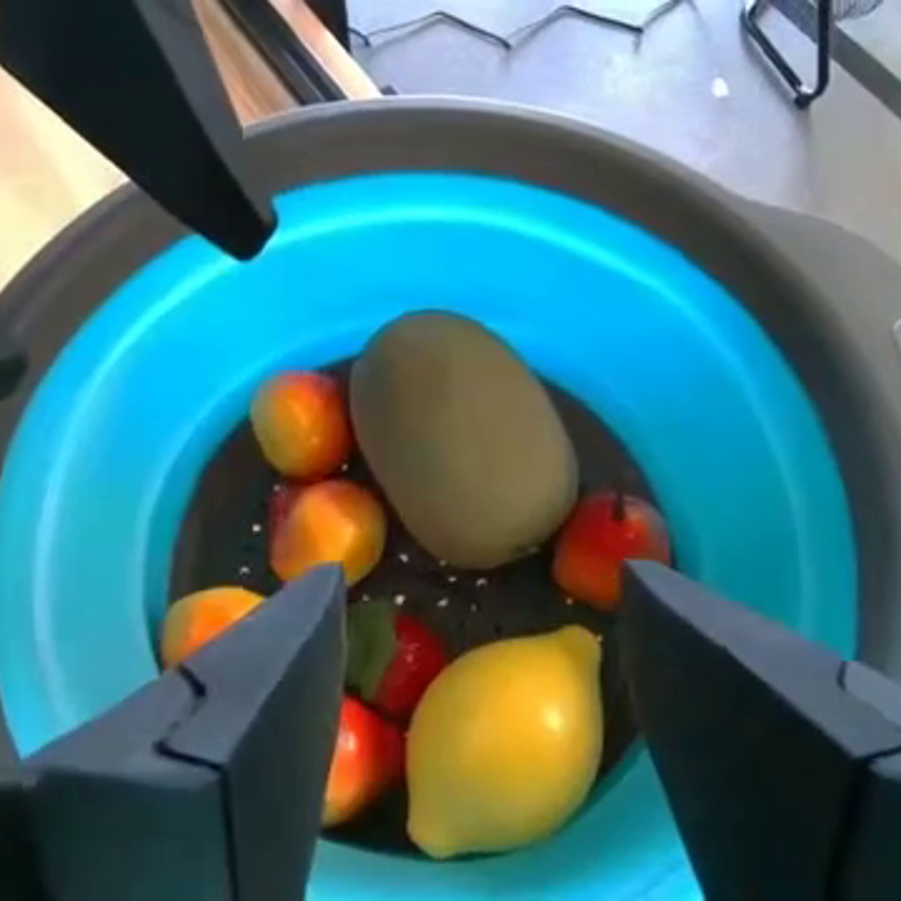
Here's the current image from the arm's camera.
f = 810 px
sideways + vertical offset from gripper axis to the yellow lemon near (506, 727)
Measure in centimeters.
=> right: 0.8 centimeters, down: 6.3 centimeters
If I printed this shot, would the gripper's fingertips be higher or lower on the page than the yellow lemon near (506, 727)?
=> higher
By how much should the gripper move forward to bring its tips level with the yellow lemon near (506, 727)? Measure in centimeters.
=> 4.8 centimeters
